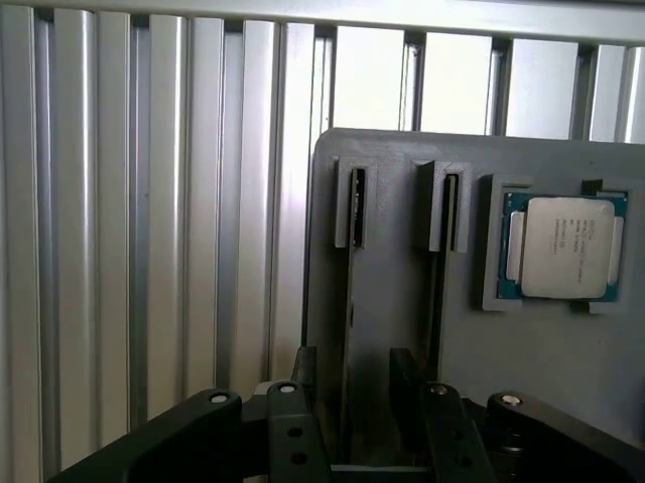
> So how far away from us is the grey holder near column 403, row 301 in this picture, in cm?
17.8 centimetres
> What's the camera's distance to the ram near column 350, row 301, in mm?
157 millimetres
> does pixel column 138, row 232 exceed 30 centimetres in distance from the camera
no
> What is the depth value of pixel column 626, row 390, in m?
0.185 metres
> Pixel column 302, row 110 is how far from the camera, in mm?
177 millimetres
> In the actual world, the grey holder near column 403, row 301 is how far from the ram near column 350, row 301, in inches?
1.3 inches
